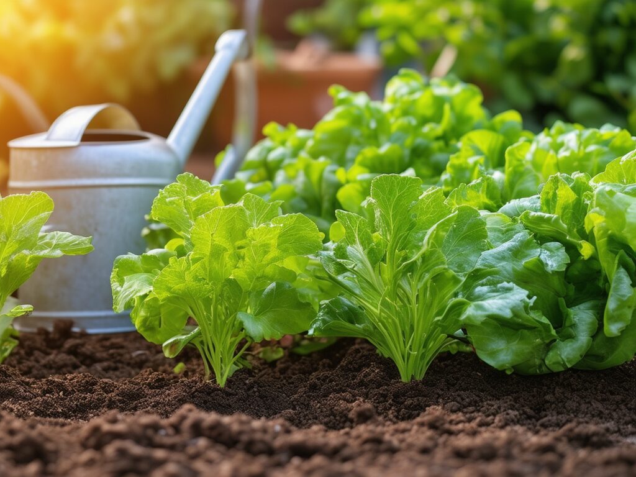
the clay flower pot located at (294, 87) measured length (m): 0.3
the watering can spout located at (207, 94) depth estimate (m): 1.4
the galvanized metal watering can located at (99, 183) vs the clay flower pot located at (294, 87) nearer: galvanized metal watering can
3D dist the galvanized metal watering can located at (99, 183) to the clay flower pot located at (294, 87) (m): 0.9
